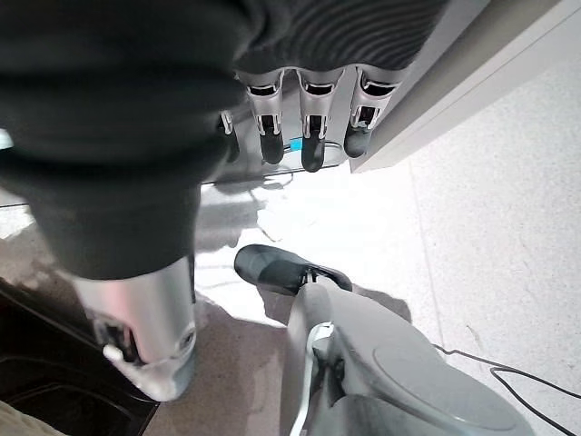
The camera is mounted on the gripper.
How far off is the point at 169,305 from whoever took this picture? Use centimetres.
7.9 cm
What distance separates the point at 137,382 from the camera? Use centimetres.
8.8 cm
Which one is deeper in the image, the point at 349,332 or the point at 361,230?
the point at 361,230
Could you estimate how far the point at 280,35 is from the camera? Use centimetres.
6.4 cm
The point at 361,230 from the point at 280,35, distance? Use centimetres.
49.8 cm
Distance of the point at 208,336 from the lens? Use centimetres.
52.3 cm
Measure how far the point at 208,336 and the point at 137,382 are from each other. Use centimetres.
46.6 cm
